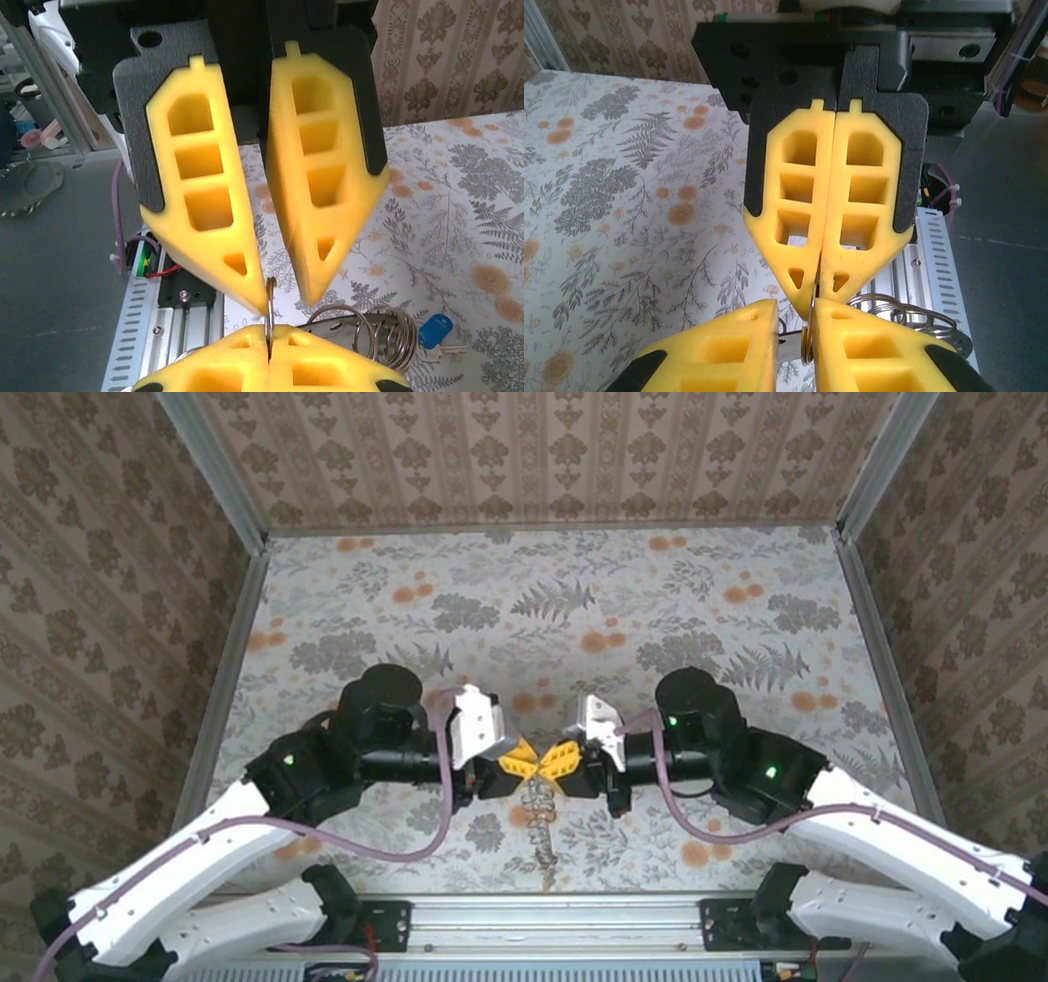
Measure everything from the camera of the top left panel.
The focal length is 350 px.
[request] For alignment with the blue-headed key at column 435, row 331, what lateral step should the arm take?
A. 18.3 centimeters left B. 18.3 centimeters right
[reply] B
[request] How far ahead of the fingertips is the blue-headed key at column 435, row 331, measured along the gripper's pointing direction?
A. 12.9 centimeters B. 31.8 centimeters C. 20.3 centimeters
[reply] C
